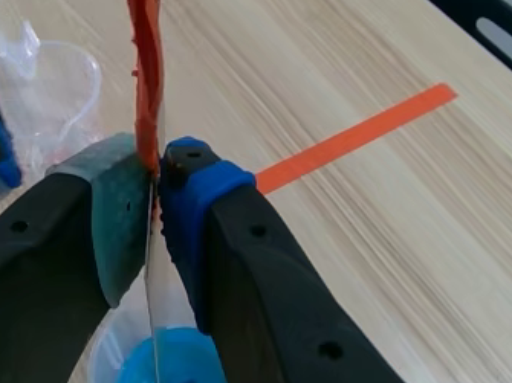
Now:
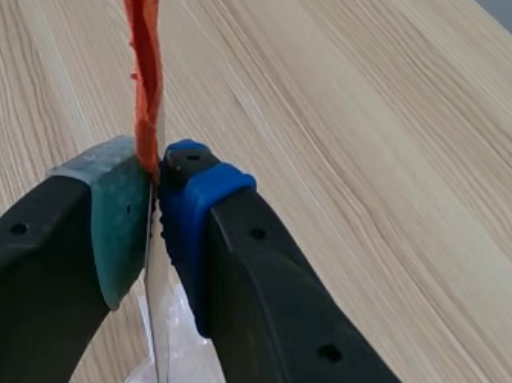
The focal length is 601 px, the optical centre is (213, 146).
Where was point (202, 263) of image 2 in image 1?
on the gripper
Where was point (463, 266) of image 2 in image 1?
[254, 41]
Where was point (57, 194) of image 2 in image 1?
on the gripper
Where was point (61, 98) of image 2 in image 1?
out of view
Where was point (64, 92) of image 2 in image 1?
out of view
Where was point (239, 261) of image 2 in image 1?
on the gripper
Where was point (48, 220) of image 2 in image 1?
on the gripper
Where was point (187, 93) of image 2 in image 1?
out of view
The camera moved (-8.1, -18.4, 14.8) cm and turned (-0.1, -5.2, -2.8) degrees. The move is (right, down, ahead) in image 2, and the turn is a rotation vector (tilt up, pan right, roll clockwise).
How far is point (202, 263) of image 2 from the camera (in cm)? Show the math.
Same point in image 1: it moves with the camera, so can't triangulate
Depth by eye ≈ 10.4 cm
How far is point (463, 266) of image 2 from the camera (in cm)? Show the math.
Same point in image 1: (254, 41)
Lens distortion: small
Without the rotation = (254, 41) rotated by (0.1, 5.2, 2.8) degrees = (314, 42)
Shift in y = 42 - 266 = -224 px
Pixels from centre = 42 - 146 = -104 px
Depth = (focal length × move down - pixels from centre × move ahead) / shift = (601 × (-18.4) - (-104) × 14.8) / (-224) = (-11058.4 - (-1539.2)) / (-224) = -9519.2 / (-224) = 42.5 cm
